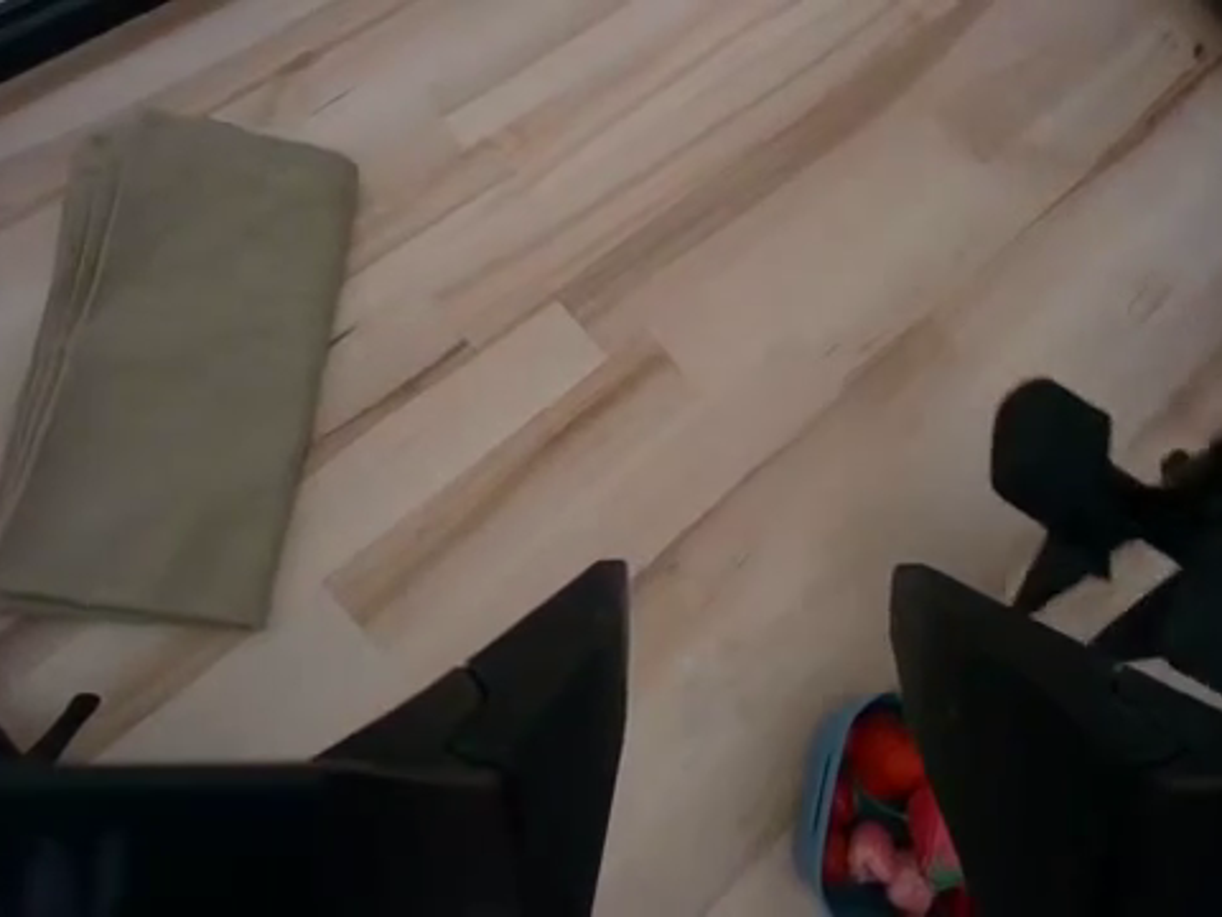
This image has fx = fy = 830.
<question>how big is the tan cloth lengthwise
(A) 23.4 centimetres
(B) 13.5 centimetres</question>
<answer>(A) 23.4 centimetres</answer>
<question>Say the depth of the tan cloth.
(A) 36.9 centimetres
(B) 72.6 centimetres</question>
<answer>(A) 36.9 centimetres</answer>
